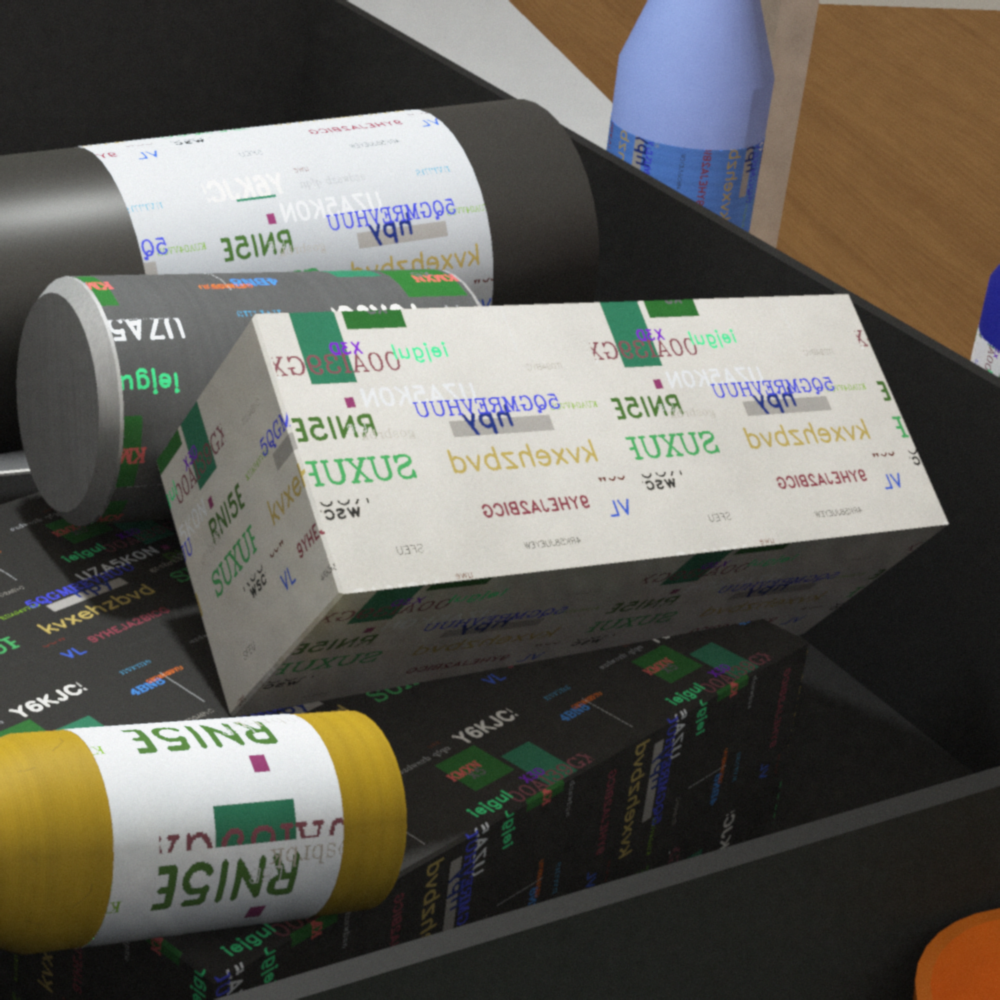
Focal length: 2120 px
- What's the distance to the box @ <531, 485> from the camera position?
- The box @ <531, 485> sits 0.50 m from the camera.
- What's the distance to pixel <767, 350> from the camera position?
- Pixel <767, 350> sits 0.56 m from the camera.
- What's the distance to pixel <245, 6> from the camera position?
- Pixel <245, 6> sits 0.92 m from the camera.
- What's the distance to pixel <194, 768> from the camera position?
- Pixel <194, 768> sits 0.41 m from the camera.
